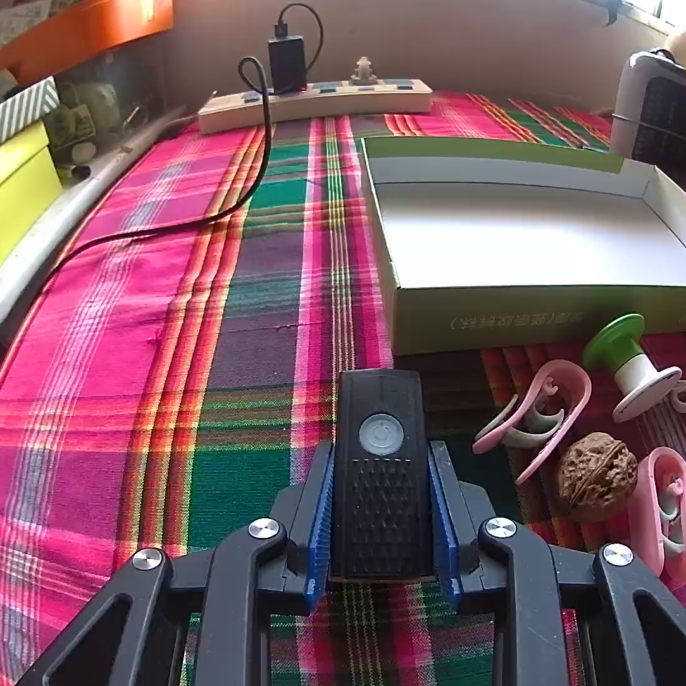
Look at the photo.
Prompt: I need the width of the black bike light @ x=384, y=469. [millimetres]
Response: 26 mm

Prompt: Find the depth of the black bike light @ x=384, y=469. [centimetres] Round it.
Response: 10 cm

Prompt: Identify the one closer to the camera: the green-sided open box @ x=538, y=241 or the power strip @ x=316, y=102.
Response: the green-sided open box

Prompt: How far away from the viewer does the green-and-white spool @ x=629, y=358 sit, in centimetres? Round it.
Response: 13 cm

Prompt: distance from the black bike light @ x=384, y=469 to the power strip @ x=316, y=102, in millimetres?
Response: 383 mm

